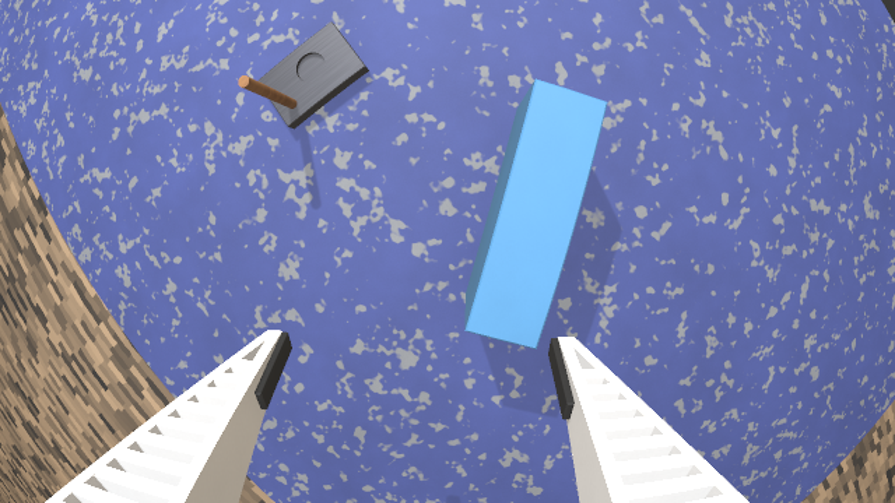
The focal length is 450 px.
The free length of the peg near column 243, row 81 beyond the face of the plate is 6.6 cm.
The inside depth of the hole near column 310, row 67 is 0.3 cm.
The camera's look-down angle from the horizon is 82°.
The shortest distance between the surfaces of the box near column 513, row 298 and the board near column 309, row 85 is 9.6 cm.
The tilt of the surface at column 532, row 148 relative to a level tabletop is 0°.
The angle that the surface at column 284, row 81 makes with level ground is 0°.
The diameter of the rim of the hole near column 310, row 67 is 2.0 cm.
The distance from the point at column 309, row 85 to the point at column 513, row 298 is 17.8 cm.
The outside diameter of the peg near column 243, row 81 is 0.6 cm.
